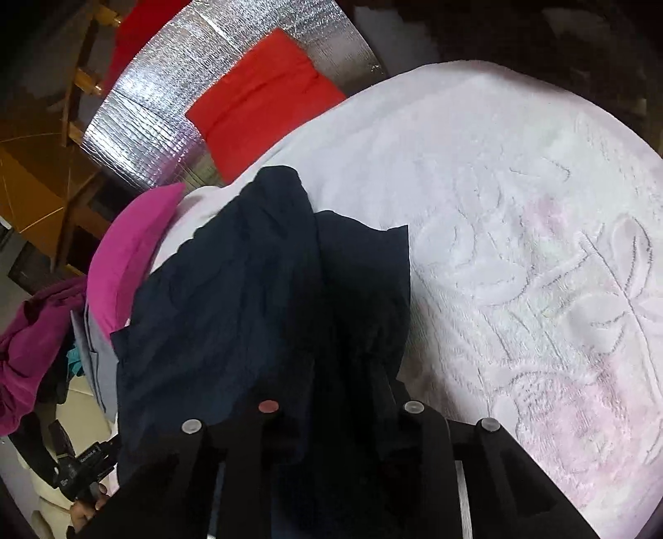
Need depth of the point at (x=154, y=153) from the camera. about 65.0cm
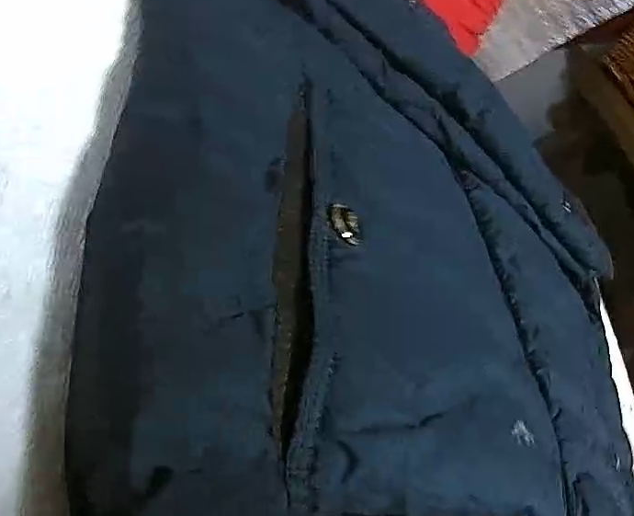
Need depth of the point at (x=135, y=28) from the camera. about 18.9cm
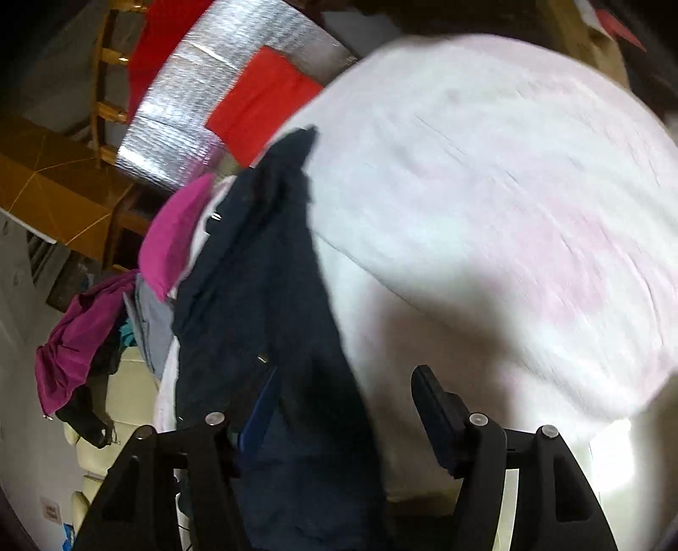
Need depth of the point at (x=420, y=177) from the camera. about 17.6cm
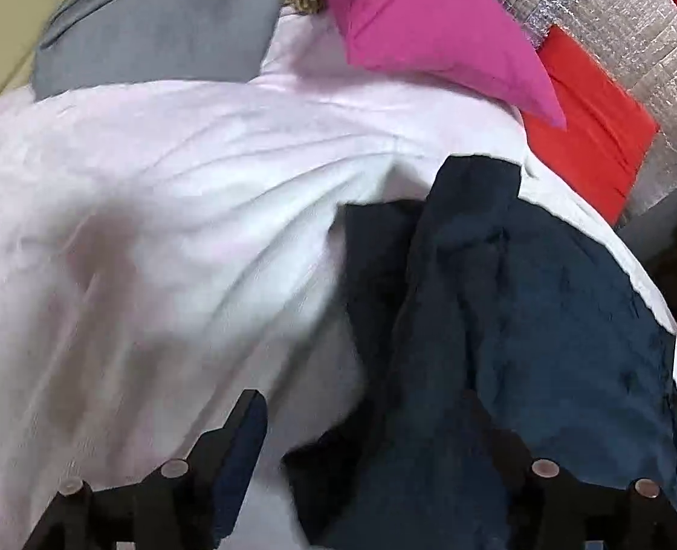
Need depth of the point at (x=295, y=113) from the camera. about 35.5cm
